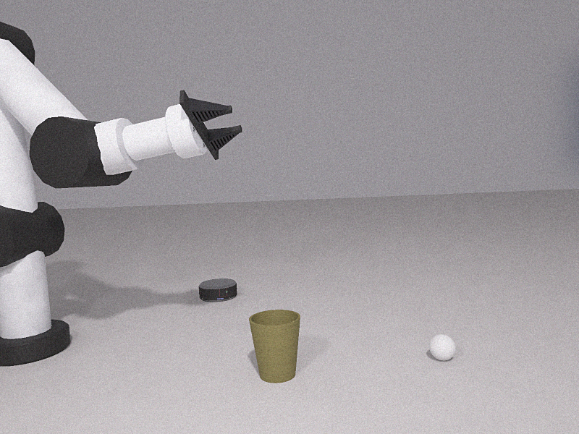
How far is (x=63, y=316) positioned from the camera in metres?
0.930

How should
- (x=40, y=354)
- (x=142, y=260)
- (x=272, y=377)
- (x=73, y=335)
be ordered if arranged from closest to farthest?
(x=272, y=377) < (x=40, y=354) < (x=73, y=335) < (x=142, y=260)

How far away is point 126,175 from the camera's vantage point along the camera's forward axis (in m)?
0.676

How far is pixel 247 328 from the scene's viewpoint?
799 millimetres

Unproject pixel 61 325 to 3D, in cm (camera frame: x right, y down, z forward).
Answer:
(-38.6, 18.3, 75.8)

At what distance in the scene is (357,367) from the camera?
61.9 centimetres

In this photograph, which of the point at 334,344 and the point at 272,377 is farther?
the point at 334,344

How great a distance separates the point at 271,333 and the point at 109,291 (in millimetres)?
705

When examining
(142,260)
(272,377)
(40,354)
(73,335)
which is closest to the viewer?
(272,377)

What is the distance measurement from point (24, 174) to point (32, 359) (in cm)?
28.7

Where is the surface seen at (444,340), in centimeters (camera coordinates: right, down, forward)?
(21.3, 17.0, 61.7)

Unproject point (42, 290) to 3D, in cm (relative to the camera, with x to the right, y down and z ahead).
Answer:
(-39.9, 11.9, 72.4)

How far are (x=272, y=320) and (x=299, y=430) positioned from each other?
0.180 meters

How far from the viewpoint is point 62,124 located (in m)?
0.586

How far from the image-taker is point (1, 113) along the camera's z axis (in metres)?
0.683

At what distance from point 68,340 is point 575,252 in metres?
1.363

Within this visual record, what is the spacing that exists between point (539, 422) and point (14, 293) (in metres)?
0.730

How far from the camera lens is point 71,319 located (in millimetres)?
907

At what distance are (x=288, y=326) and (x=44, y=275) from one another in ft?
1.419

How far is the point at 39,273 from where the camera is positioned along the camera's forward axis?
71.8 centimetres

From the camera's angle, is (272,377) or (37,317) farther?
(37,317)

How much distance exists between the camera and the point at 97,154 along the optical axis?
595mm
